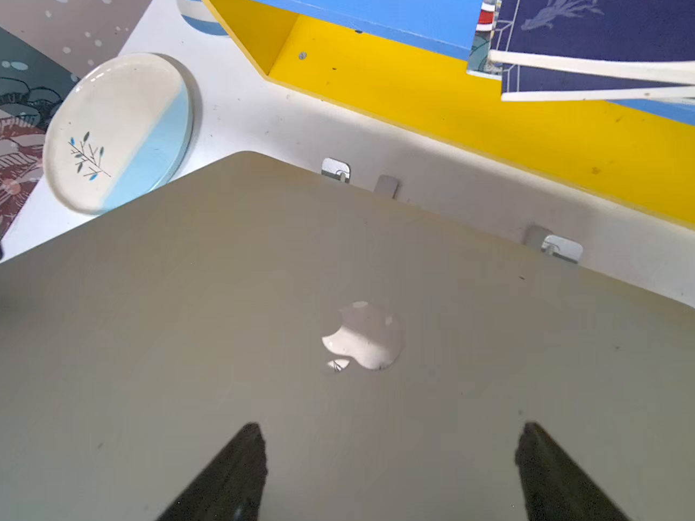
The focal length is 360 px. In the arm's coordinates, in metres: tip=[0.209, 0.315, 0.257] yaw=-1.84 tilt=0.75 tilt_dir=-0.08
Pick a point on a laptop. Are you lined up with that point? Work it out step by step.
Laptop: at (265, 297)
Spot straight below the gripper: (439, 372)
Error right in the image ~ -0.063 m
Error up in the image ~ 0.041 m
Image right, in the arm's axes = (cos(yaw), sin(yaw)) = (cos(-1.84), sin(-1.84)) = (-0.266, -0.964)
Image up, in the arm's axes = (-sin(yaw), cos(yaw)) = (0.964, -0.266)
Move = error right * image right + error up * image up = -0.063 * (-0.266, -0.964) + 0.041 * (0.964, -0.266) = (0.056, 0.050) m
New position = tip + move = (0.209, 0.315) + (0.056, 0.050) = (0.265, 0.365) m
Length of the move = sqrt(0.056**2 + 0.050**2) = 0.075 m
Lined up (within 0.02 m)? 0.075 >= 0.02, so no
